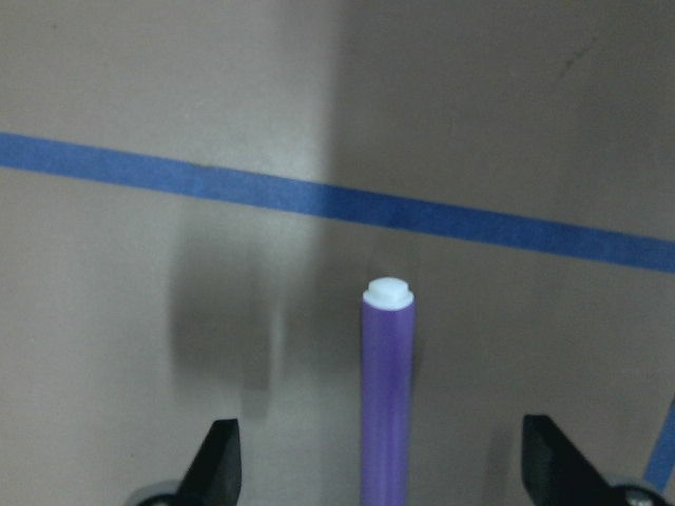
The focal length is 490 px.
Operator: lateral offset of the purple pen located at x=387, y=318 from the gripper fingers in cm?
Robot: Right by 0.2 cm
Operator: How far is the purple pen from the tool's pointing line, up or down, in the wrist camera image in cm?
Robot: Up by 3.9 cm
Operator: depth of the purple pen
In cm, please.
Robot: Approximately 15.0 cm
